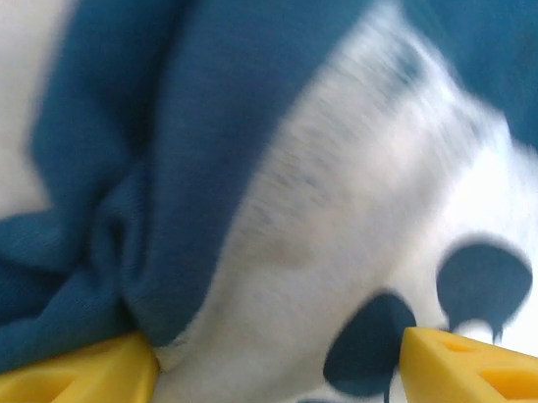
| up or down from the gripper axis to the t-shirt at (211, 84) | Up. |
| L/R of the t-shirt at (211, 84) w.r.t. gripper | Left. |
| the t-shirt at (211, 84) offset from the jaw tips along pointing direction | 1.0 cm. |
